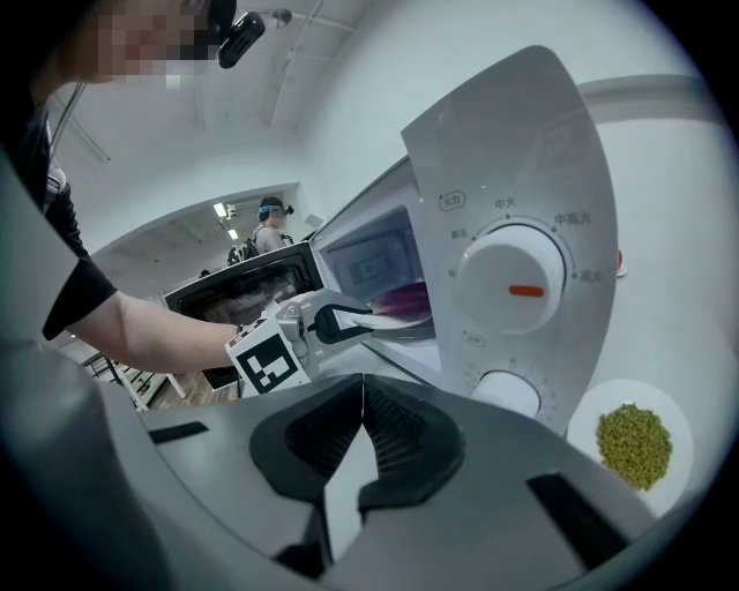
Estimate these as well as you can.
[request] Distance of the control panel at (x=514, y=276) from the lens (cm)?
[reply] That's 4.7 centimeters.
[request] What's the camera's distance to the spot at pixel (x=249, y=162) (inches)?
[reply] I'd say 68.7 inches.
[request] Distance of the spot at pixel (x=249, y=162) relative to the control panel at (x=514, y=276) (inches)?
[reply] Roughly 114.7 inches in a straight line.
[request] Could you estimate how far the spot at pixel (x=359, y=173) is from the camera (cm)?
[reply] Close to 150.8 centimeters.
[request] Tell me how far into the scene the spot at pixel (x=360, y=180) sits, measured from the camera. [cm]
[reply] The camera is 153.8 centimeters from the spot at pixel (x=360, y=180).
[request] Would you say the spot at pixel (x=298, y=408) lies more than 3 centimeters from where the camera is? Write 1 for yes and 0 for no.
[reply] 1
